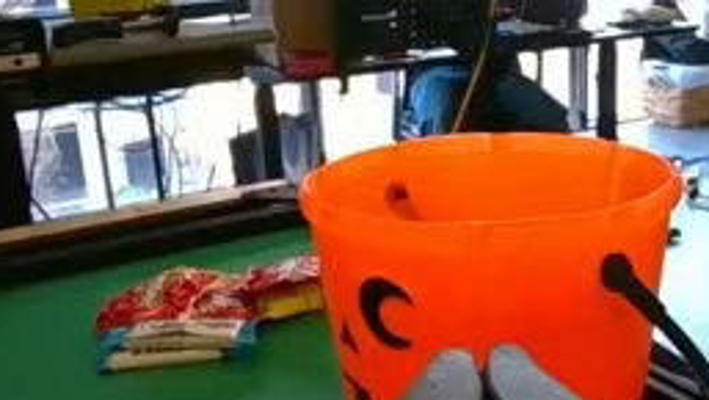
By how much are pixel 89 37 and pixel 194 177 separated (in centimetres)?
228.5

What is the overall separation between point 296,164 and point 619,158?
2.91m

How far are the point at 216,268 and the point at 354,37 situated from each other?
1.98 m

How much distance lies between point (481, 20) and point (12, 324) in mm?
2282

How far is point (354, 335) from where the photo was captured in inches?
15.83

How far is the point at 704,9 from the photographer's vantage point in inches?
198.82

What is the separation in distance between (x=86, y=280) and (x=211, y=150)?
9.054 ft

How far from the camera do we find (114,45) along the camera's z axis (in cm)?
111.0

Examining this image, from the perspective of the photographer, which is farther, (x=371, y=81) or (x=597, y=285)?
(x=371, y=81)

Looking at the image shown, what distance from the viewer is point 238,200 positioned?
2.835 ft

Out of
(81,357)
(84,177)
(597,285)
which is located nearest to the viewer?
(597,285)

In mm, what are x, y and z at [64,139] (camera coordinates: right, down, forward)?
(-1050, -219, 3317)

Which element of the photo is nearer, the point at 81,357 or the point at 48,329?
the point at 81,357

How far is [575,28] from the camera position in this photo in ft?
10.15

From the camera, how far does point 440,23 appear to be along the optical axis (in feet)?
8.89

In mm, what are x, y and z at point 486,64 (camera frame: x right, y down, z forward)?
(421, -425, 2822)

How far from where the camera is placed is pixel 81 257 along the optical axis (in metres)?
0.75

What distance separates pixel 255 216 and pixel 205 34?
44.9 centimetres

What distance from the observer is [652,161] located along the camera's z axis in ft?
1.43

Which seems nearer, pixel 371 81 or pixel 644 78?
pixel 371 81

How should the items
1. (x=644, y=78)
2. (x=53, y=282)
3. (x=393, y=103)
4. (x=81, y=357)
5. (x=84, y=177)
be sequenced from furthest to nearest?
1. (x=644, y=78)
2. (x=84, y=177)
3. (x=393, y=103)
4. (x=53, y=282)
5. (x=81, y=357)

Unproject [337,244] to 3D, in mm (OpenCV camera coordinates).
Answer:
(-7, 19, 387)

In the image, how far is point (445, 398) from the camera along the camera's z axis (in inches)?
3.36
